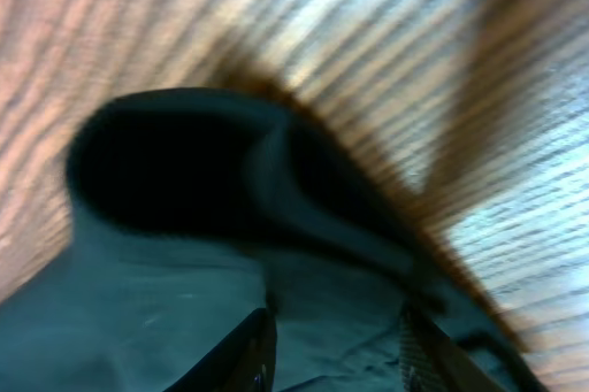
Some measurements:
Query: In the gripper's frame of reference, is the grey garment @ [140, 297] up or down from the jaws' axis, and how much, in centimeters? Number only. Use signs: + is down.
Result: 3.0
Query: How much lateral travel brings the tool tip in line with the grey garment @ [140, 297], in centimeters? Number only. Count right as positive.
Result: -8.0
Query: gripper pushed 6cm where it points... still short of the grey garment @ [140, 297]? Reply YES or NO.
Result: NO
